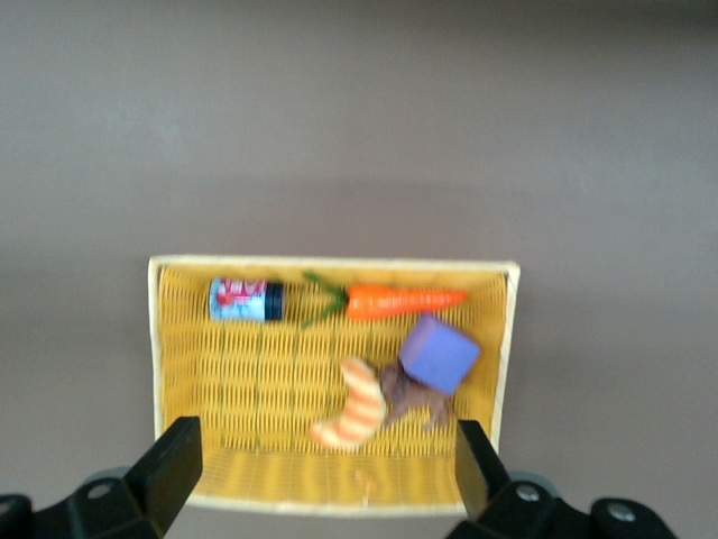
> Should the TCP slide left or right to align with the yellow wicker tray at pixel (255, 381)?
My answer: left.
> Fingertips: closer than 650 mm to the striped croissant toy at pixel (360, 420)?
yes
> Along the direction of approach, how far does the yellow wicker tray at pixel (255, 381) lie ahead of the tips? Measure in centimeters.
About 35.9 cm along the axis.
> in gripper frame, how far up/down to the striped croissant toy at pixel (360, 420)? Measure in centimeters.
Move 15.5 cm down.
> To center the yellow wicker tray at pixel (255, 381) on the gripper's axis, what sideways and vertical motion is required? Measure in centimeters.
Shift 11.7 cm left and 11.7 cm down.
